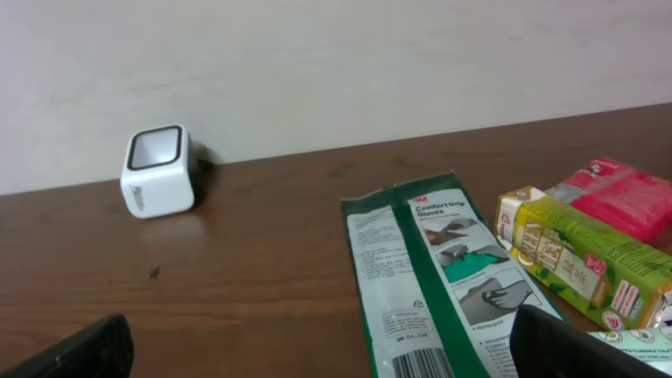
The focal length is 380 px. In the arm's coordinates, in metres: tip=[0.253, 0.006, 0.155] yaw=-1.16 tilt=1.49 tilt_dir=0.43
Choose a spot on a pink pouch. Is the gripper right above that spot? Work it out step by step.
Pink pouch: pixel (637, 202)
Going straight down, the gripper lands: below the image
Error right in the image ≈ 0.266 m
Error up in the image ≈ 0.227 m
Image right, in the arm's axes = (cos(yaw), sin(yaw)) = (cos(-1.16), sin(-1.16)) = (0.399, -0.917)
Image up, in the arm's axes = (-sin(yaw), cos(yaw)) = (0.917, 0.399)
Move = error right * image right + error up * image up = 0.266 * (0.399, -0.917) + 0.227 * (0.917, 0.399) = (0.314, -0.153) m
Target = tip + move = (0.253, 0.006) + (0.314, -0.153) = (0.567, -0.147) m
Length of the move = sqrt(0.314^2 + (-0.153)^2) = 0.349 m
Lined up (within 0.02 m)? 0.349 >= 0.02, so no
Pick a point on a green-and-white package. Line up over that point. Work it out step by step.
Green-and-white package: pixel (446, 287)
Going straight down, the gripper lands: below the image
Error right in the image ≈ 0.083 m
Error up in the image ≈ 0.170 m
Image right, in the arm's axes = (cos(yaw), sin(yaw)) = (cos(-1.16), sin(-1.16)) = (0.399, -0.917)
Image up, in the arm's axes = (-sin(yaw), cos(yaw)) = (0.917, 0.399)
Move = error right * image right + error up * image up = 0.083 * (0.399, -0.917) + 0.170 * (0.917, 0.399) = (0.189, -0.008) m
Target = tip + move = (0.253, 0.006) + (0.189, -0.008) = (0.442, -0.002) m
Length of the move = sqrt(0.189^2 + (-0.008)^2) = 0.189 m
Already lined up (within 0.02 m)? 0.189 >= 0.02, so no
